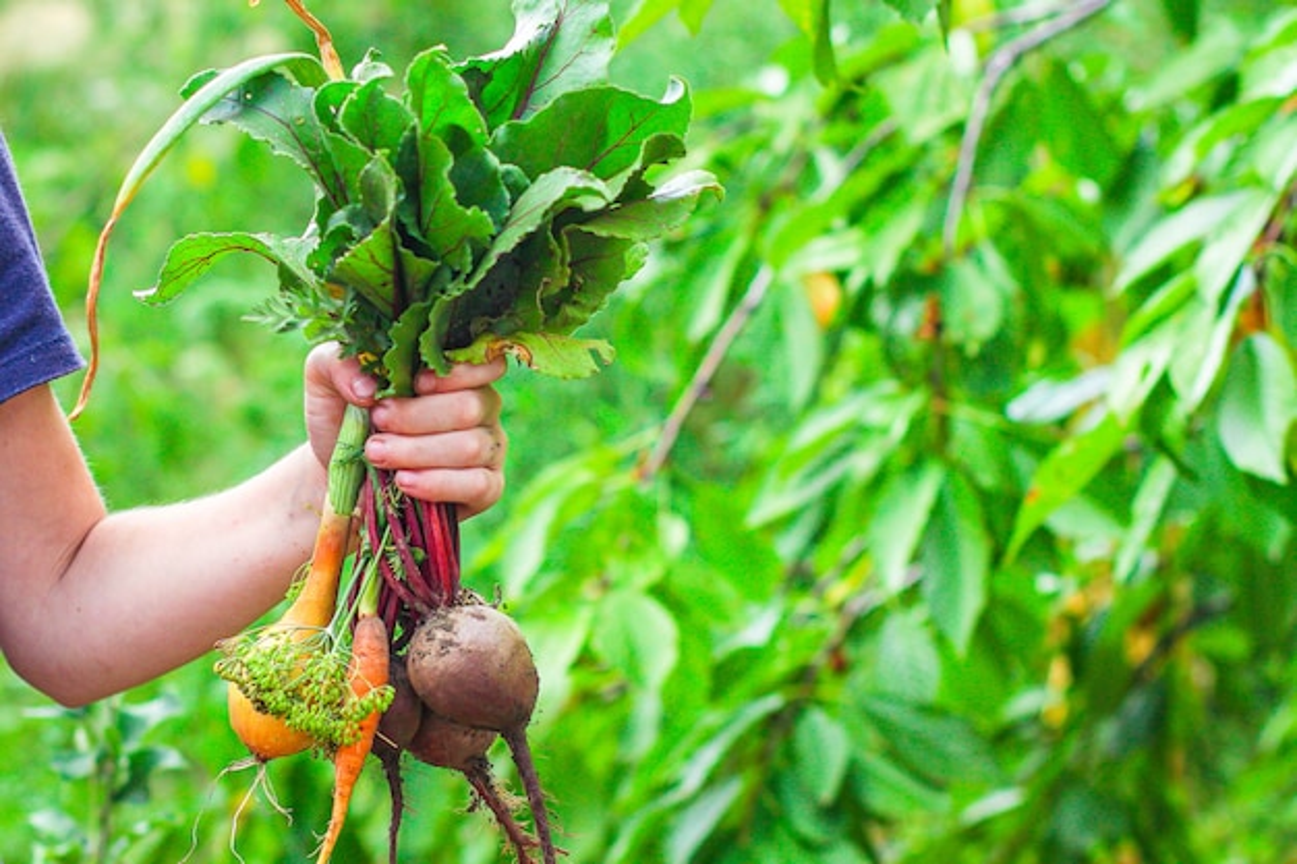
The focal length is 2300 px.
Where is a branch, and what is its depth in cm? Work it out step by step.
Position in the image: (707, 371)
Edge pixels: (641, 479), (769, 268)
Apparent size = sqrt((769 - 641)^2 + (479 - 268)^2) = 247 px
Actual size ≈ 20.4 cm
Depth = focal length * actual size / apparent size = 2300 * 20.4 / 247 = 190.0 cm
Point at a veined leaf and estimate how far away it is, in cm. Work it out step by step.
Position in the image: (597, 129)
Edge pixels: (494, 150), (690, 108)
Apparent size = sqrt((690 - 494)^2 + (150 - 108)^2) = 200 px
Actual size ≈ 10.7 cm
Depth = focal length * actual size / apparent size = 2300 * 10.7 / 200 = 123.0 cm
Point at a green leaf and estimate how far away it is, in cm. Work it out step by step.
Position in the image: (204, 104)
Edge pixels: (112, 206), (307, 54)
Apparent size = sqrt((307 - 112)^2 + (206 - 54)^2) = 247 px
Actual size ≈ 12.4 cm
Depth = focal length * actual size / apparent size = 2300 * 12.4 / 247 = 115.5 cm
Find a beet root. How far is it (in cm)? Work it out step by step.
Position in the image: (473, 668)
Edge pixels: (421, 622), (529, 715)
Apparent size = sqrt((529 - 421)^2 + (715 - 622)^2) = 143 px
Actual size ≈ 7.4 cm
Depth = focal length * actual size / apparent size = 2300 * 7.4 / 143 = 119.0 cm
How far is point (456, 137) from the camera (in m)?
1.20
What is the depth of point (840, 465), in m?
1.88
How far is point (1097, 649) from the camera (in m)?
2.14
